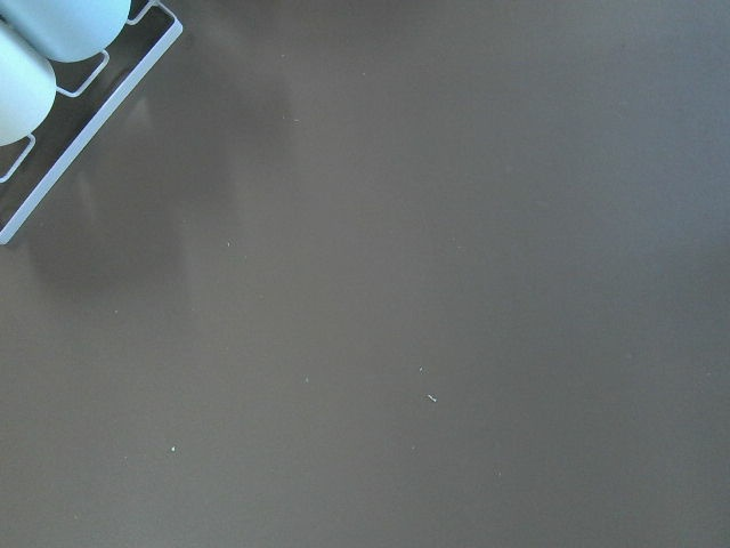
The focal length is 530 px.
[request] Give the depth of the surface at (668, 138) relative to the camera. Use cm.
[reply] 41.5 cm
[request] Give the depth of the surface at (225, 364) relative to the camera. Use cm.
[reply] 41.9 cm
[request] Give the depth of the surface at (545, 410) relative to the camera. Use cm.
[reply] 41.5 cm
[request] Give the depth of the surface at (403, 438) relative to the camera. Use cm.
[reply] 41.6 cm
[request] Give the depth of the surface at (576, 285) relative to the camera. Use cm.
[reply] 41.6 cm
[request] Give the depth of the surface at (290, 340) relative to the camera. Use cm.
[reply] 41.8 cm
